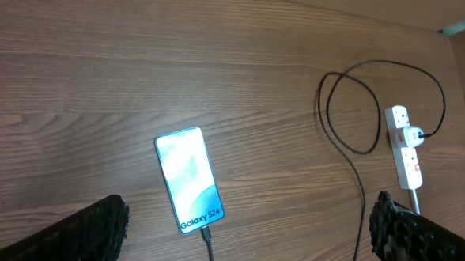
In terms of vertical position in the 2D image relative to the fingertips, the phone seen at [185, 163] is further up.
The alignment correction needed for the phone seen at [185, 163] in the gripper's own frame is 0.111 m to the left and 0.175 m down.
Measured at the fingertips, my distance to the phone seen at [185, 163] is 0.341 m.
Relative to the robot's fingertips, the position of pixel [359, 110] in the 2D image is higher.
